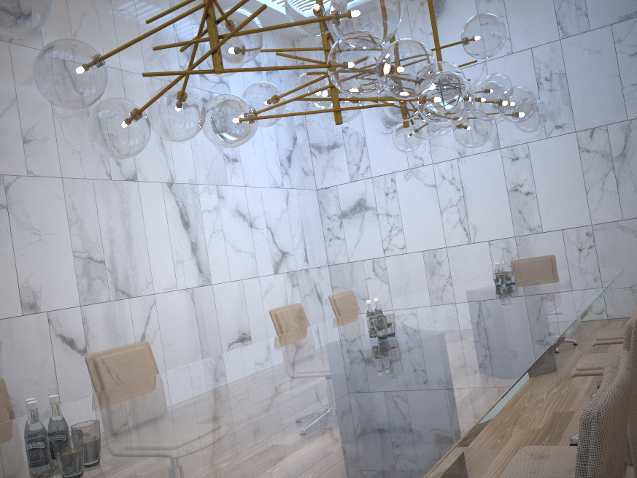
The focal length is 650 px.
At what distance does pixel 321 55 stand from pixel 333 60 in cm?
788

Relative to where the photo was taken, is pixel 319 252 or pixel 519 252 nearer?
pixel 519 252

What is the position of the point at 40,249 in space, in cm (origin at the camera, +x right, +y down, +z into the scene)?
(-254, 10, 588)

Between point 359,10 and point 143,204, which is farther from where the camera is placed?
point 143,204

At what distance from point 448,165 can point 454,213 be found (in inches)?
28.0

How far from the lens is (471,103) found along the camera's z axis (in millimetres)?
3202

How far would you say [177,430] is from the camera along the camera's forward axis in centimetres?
206

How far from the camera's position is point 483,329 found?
10.9 feet

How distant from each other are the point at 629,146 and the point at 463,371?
7123 mm

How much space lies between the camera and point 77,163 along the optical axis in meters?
6.40

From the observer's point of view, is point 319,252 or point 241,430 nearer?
point 241,430

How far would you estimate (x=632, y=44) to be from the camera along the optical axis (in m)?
8.25

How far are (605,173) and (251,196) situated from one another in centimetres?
469

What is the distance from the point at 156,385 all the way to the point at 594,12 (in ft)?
25.6

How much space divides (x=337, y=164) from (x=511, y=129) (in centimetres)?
274

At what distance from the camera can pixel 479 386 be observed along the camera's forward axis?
2.04 meters

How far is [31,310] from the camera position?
569 cm

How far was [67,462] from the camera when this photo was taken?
167cm

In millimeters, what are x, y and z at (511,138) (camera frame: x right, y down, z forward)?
(2682, -1397, 9023)

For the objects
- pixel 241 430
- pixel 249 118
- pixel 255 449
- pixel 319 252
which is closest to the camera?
pixel 255 449

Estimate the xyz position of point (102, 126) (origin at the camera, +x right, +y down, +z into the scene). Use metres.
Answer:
(-0.96, -0.50, 2.86)

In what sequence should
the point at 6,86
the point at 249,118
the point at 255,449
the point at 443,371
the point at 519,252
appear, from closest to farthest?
the point at 255,449, the point at 443,371, the point at 249,118, the point at 6,86, the point at 519,252

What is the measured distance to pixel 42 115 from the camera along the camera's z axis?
613 centimetres
